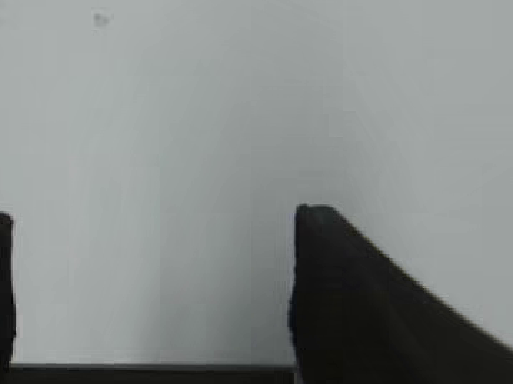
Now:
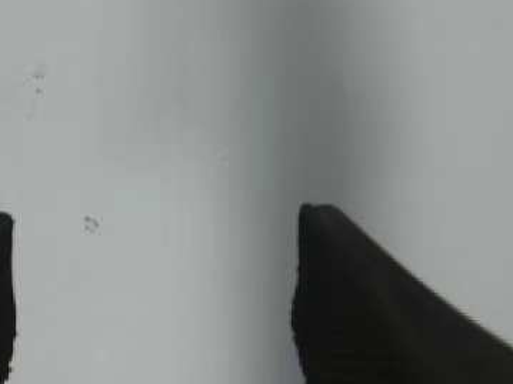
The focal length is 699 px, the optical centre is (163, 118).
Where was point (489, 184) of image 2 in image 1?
out of view
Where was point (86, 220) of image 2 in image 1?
[95, 19]
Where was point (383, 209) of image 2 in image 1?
[370, 8]
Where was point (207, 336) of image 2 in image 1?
[208, 111]
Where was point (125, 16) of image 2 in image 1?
out of view
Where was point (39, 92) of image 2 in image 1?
out of view
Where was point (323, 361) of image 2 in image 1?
on the gripper
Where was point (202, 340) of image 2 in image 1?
[202, 115]
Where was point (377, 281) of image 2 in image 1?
on the gripper
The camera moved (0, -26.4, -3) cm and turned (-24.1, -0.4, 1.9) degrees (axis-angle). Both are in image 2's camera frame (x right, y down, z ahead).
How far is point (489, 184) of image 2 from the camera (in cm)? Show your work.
Match in image 1: out of view, so can't triangulate
Estimated depth ≈ 35.5 cm
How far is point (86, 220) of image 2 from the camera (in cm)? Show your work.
Match in image 1: (95, 19)
Lens distortion: small
With the camera's turn undone = (95, 19) rotated by (24.1, 0.4, -1.9) degrees = (80, -318)
Shift in y = -318 - 220 = -538 px
Pixels from centre = -318 - 118 = -436 px
Depth = (focal length · move down - pixels from centre · move ahead) / shift = (699 · (-26.4) - (-436) · (-3)) / (-538) = (-18453.6 - 1308) / (-538) = -19761.6 / (-538) = 36.7 cm
